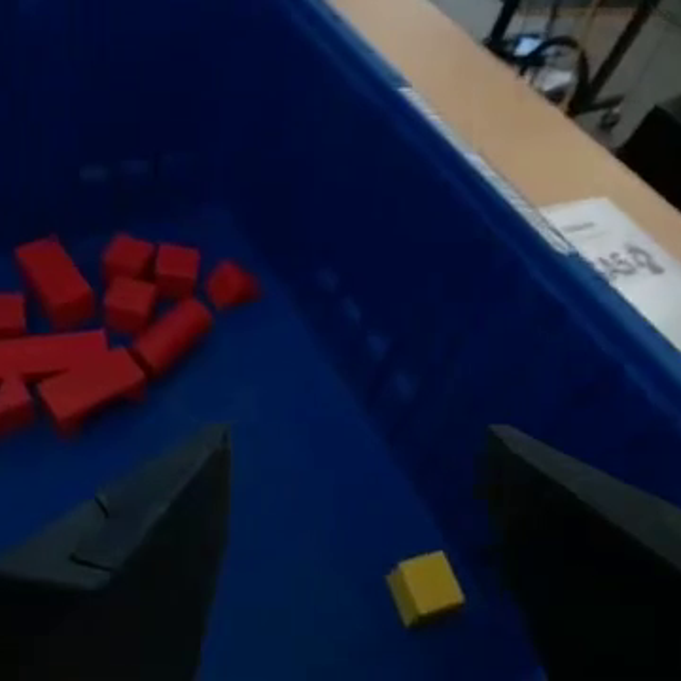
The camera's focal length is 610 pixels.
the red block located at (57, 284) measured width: 34 mm.
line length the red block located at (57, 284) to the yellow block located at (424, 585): 307 mm.
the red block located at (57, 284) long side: 69 mm.
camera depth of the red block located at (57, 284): 422 mm.
